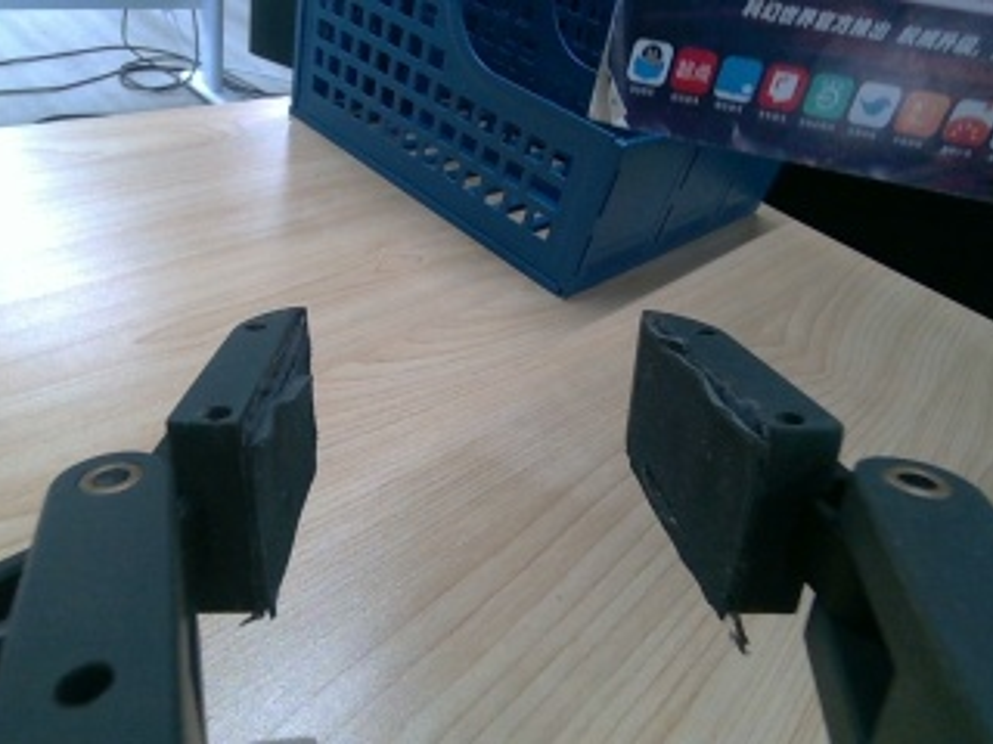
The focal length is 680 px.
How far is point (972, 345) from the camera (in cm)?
41.7
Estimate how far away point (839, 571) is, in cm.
7.3
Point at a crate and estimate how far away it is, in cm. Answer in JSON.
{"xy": [575, 193], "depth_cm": 33.6}
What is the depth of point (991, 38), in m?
0.210
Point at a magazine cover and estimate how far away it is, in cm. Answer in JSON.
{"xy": [923, 94], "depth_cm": 22.0}
